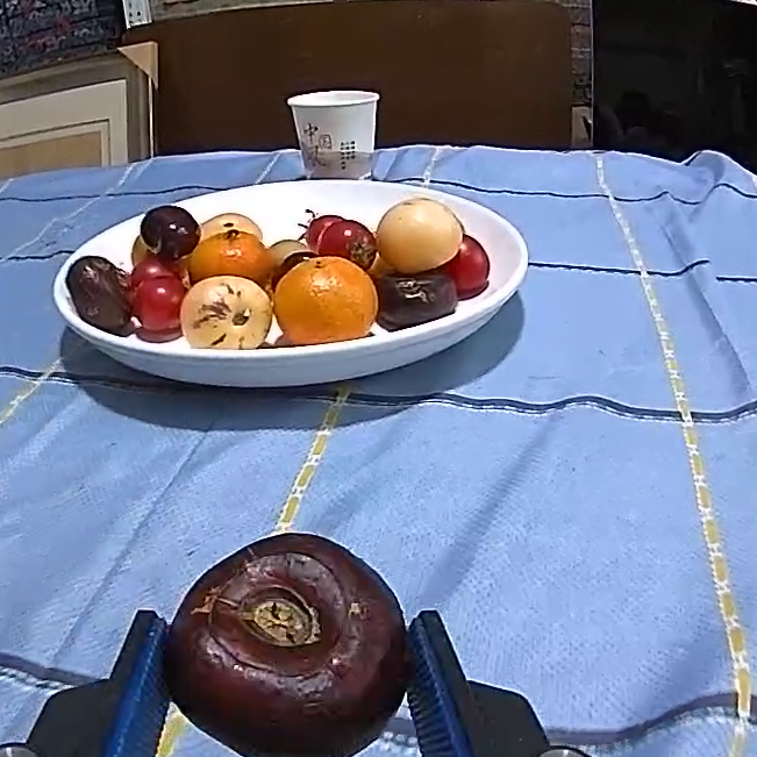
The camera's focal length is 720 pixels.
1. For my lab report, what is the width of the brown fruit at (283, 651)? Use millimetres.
40 mm
